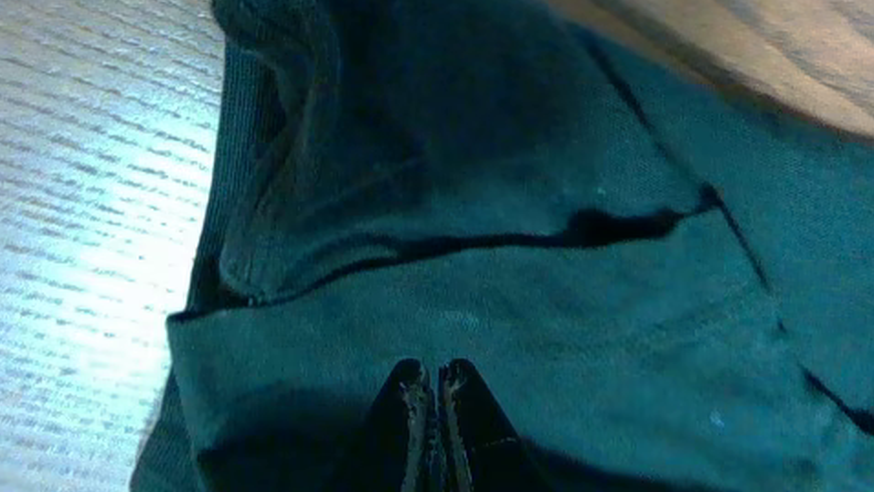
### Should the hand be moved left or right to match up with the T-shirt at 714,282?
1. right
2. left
1

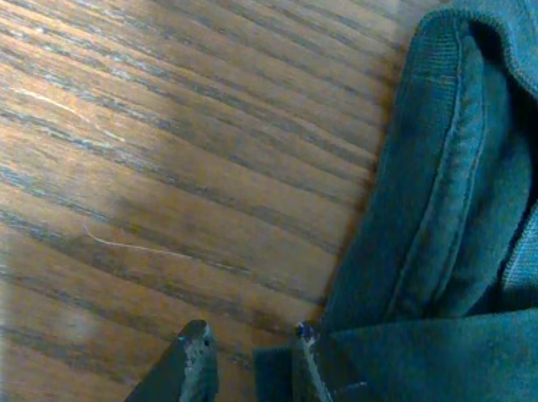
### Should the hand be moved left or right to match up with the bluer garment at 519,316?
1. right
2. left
1

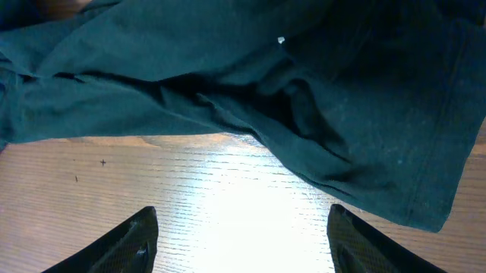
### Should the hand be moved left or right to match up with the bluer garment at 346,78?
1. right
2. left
1

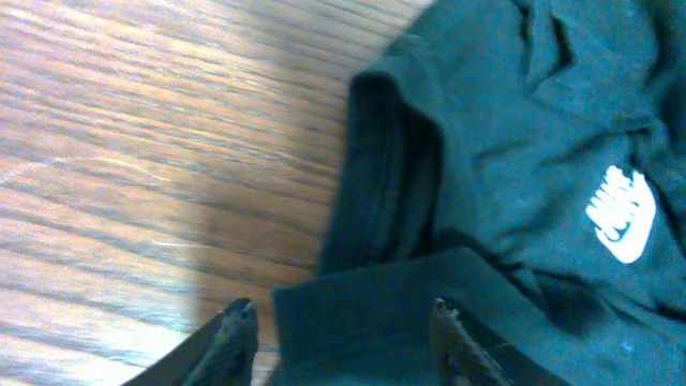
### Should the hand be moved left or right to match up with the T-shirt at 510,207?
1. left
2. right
2

